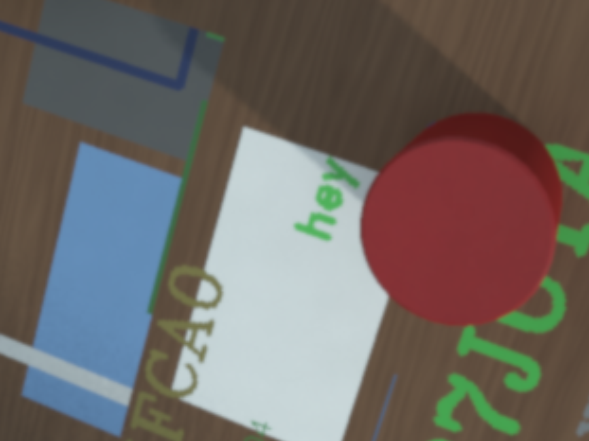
Operator: depth of the cylinder @ column 463, row 220
Use mm. Return JSON.
Robot: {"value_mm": 186}
Operator: Need the closer of the point at column 514, row 203 and the point at column 341, row 381 to the camera. Return JSON.
Robot: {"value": "point at column 514, row 203"}
Operator: Tell me the depth offset from the point at column 408, row 158 to the point at column 163, row 360. Use mm. Return JSON.
Robot: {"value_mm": 60}
